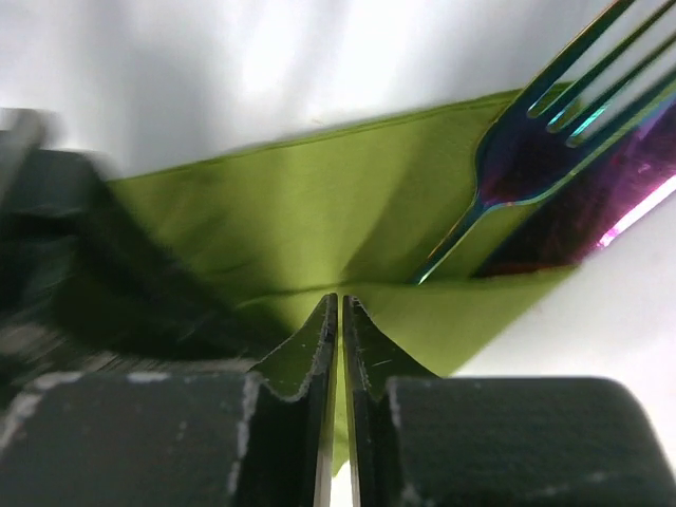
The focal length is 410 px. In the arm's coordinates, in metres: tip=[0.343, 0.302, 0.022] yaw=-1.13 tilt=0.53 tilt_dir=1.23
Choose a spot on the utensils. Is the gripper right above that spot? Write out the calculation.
Utensils: at (527, 158)
Spot straight below the gripper: (349, 289)
Offset right in the image ≈ 0.051 m
Offset up in the image ≈ 0.058 m
Image right, in the arm's axes = (cos(yaw), sin(yaw)) = (cos(-1.13), sin(-1.13)) = (0.427, -0.904)
Image up, in the arm's axes = (-sin(yaw), cos(yaw)) = (0.904, 0.427)
Move = offset right × image right + offset up × image up = 0.051 × (0.427, -0.904) + 0.058 × (0.904, 0.427) = (0.074, -0.021) m
New position = tip + move = (0.343, 0.302) + (0.074, -0.021) = (0.417, 0.281) m
Distance to move = √(0.074² + (-0.021)²) = 0.077 m
Lined up (within 0.02 m)? 0.077 ≥ 0.02, so no
